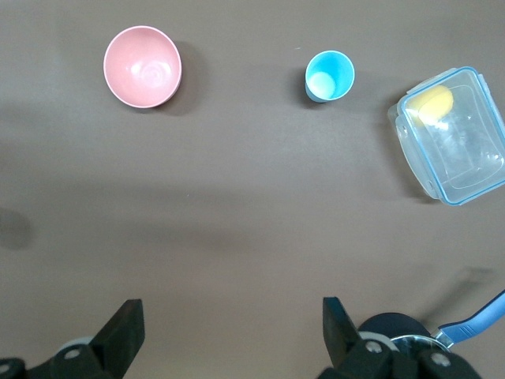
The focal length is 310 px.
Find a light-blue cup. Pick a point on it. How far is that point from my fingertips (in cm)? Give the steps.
Where the fingertips would meet: at (234, 302), depth: about 16.4 cm
Light-blue cup: at (330, 70), depth: about 53.7 cm
Ahead = object depth - fingertip depth = 53.7 - 16.4 = 37.3 cm
Right of the fingertips: about 14.5 cm
Down from the fingertips: about -27.2 cm
Straight-line distance = sqrt(ahead^2 + right^2 + down^2) = sqrt(37.3^2 + 14.5^2 + (-27.2)^2) = 48.4 cm
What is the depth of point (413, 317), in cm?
60.1
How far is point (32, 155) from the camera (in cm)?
59.6
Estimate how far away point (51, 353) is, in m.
0.642
